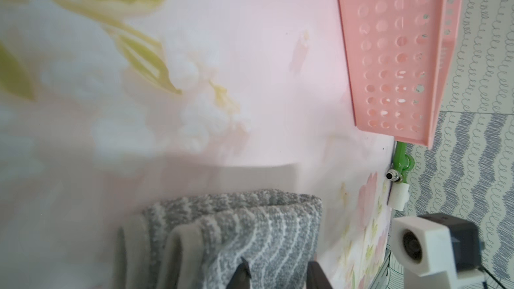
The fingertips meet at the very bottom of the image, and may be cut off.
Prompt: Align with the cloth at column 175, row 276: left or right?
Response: left

